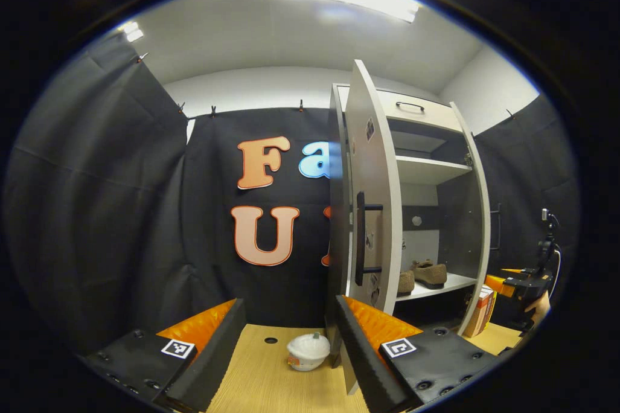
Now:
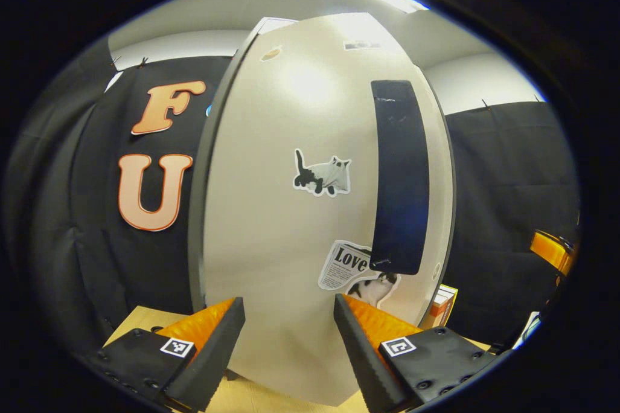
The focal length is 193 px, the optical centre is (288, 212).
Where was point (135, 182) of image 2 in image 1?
[250, 228]
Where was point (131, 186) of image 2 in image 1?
[247, 231]
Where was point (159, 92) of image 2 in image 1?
[249, 147]
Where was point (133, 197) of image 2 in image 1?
[249, 240]
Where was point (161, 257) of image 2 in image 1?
[275, 285]
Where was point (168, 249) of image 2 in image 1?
[281, 278]
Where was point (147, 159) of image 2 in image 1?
[259, 210]
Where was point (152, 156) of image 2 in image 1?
[263, 208]
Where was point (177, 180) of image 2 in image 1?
[289, 227]
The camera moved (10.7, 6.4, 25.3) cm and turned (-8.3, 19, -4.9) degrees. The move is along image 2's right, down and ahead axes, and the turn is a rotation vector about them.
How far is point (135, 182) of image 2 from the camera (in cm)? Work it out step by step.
Same point in image 1: (250, 228)
Lens distortion: too large to triangulate
Depth: about 55.6 cm
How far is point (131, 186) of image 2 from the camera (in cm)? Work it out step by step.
Same point in image 1: (247, 231)
Lens distortion: too large to triangulate
Depth: about 55.2 cm
